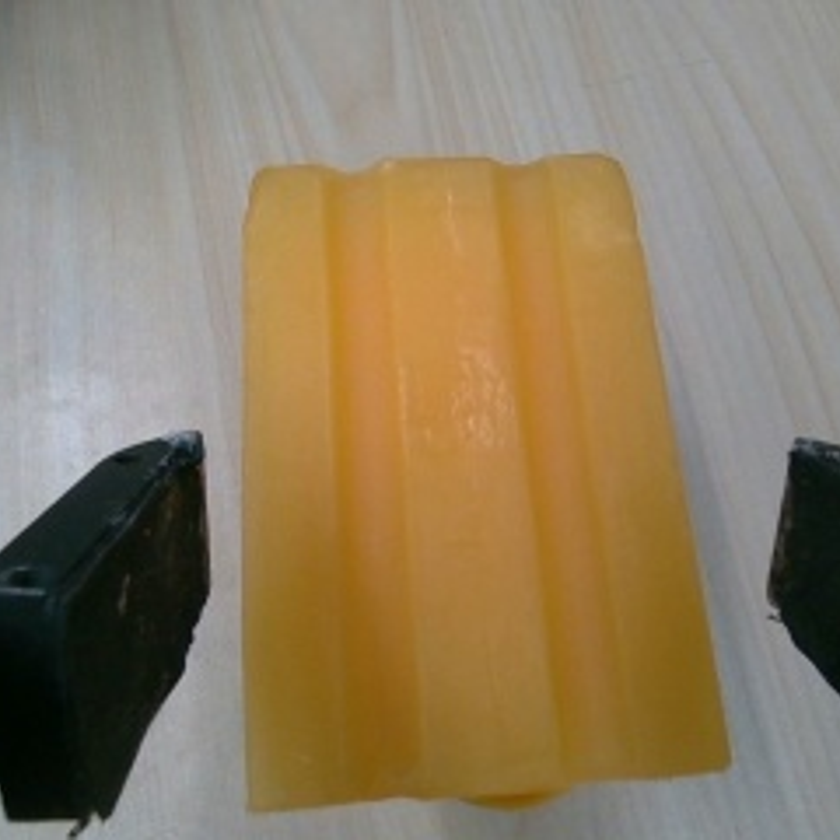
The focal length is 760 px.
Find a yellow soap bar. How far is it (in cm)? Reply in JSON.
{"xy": [474, 656], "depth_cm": 11.4}
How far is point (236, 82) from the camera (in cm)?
25.2
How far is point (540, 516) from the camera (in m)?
0.12
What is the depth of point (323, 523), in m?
0.12
